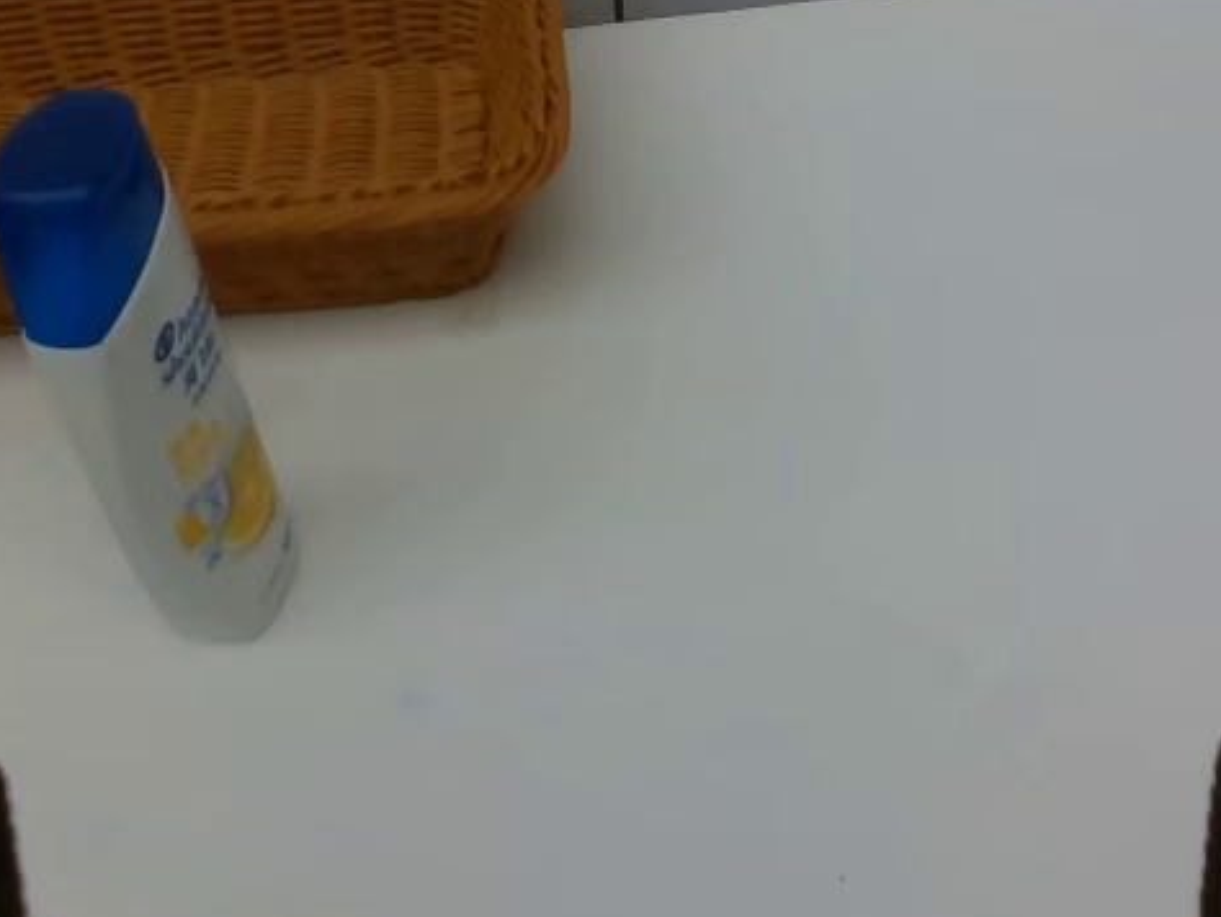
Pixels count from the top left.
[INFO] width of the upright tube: 4.8 centimetres
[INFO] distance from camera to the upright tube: 39.3 centimetres
